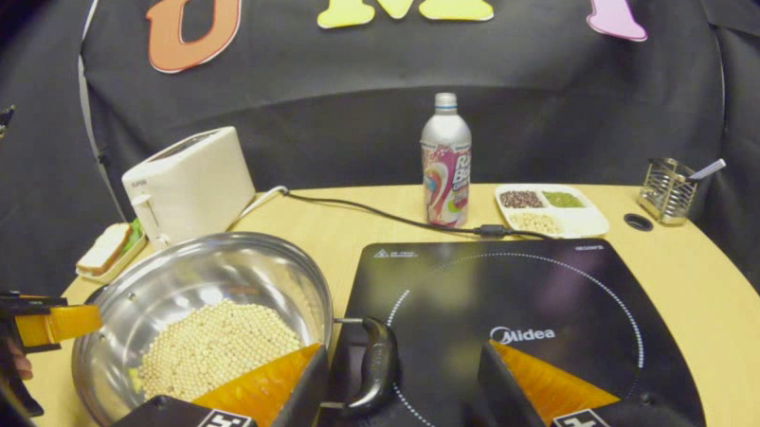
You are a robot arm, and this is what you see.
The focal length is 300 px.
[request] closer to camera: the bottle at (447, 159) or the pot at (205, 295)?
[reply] pot
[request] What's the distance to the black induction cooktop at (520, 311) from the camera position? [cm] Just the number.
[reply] 21.7
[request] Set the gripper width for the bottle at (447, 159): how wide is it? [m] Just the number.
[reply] 0.060
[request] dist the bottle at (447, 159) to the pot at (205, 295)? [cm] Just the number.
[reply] 33.1
